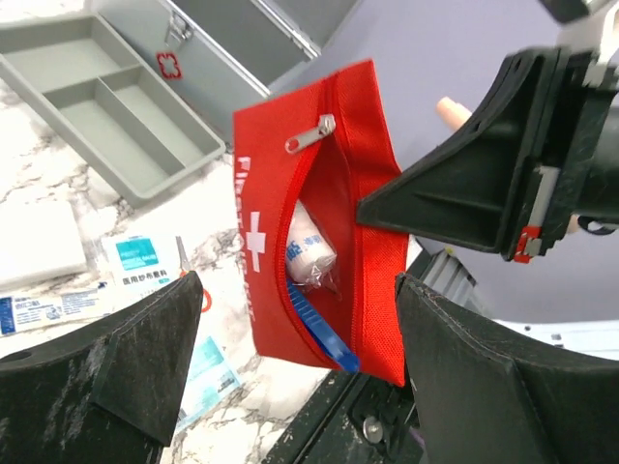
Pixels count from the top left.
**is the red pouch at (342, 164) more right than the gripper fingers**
Yes.

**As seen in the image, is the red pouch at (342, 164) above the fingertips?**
Yes.

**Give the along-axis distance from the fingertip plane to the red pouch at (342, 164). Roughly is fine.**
~4 inches.

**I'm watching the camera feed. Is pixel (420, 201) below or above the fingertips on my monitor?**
Above.

